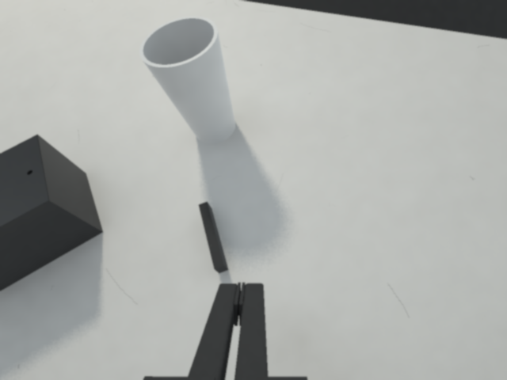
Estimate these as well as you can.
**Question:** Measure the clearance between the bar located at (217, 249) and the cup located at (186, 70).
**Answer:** 8 centimetres.

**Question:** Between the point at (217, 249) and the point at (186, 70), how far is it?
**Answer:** 14 centimetres.

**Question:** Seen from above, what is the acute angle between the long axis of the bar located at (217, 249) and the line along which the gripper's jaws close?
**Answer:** 72 deg.

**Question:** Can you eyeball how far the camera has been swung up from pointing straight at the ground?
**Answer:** 31 deg.

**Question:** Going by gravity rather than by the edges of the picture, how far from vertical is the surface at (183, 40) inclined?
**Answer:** 6 deg.

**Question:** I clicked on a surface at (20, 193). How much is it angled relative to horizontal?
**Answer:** 0 deg.

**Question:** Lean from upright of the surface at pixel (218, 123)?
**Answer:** 6 deg.

